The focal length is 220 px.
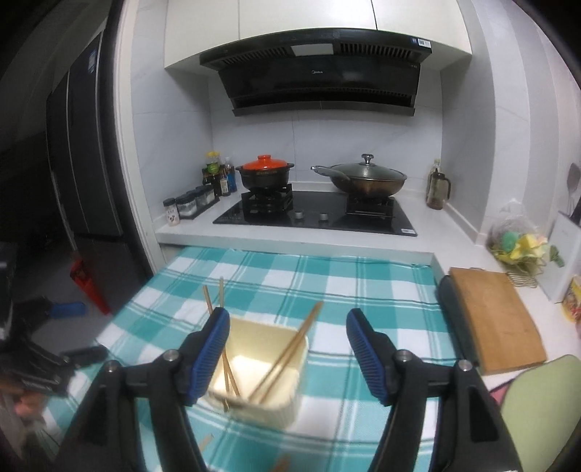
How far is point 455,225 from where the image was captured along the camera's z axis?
72.5 centimetres

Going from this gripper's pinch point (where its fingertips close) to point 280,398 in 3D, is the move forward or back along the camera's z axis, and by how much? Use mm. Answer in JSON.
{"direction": "forward", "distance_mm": 191}

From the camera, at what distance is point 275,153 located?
1.115 meters

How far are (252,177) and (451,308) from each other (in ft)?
2.656

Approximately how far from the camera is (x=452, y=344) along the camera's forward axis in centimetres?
35.6

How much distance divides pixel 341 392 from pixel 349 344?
0.108 m

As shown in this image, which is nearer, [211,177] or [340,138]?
[340,138]

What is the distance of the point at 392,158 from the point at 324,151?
353mm

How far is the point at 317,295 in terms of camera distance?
21.32 inches

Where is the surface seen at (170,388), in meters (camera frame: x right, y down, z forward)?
(-0.038, 0.045, 0.056)

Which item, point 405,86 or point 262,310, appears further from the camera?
point 405,86

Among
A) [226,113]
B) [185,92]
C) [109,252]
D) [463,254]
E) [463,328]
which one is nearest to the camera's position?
[463,328]

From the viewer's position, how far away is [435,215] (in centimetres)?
81.7

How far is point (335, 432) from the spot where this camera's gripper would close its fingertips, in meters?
0.286

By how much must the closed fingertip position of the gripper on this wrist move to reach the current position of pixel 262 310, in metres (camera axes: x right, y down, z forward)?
(-0.058, 0.103, 0.377)

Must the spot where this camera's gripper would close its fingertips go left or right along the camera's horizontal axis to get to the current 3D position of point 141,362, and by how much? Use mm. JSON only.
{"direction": "left", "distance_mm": 317}

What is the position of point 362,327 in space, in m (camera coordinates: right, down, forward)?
(0.035, 0.035, 0.094)

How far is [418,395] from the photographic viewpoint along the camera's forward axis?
52 millimetres

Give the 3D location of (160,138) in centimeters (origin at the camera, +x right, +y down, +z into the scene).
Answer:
(-53.8, -47.9, 75.0)

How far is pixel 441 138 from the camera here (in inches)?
32.53

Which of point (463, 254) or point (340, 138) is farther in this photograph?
point (340, 138)

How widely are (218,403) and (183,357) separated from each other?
260mm

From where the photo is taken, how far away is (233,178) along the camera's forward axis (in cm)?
118.1

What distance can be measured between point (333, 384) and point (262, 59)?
1107 mm

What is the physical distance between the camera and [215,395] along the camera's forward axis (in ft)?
0.750

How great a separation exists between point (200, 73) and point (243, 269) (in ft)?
3.550

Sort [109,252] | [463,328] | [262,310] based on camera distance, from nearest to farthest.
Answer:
1. [463,328]
2. [262,310]
3. [109,252]
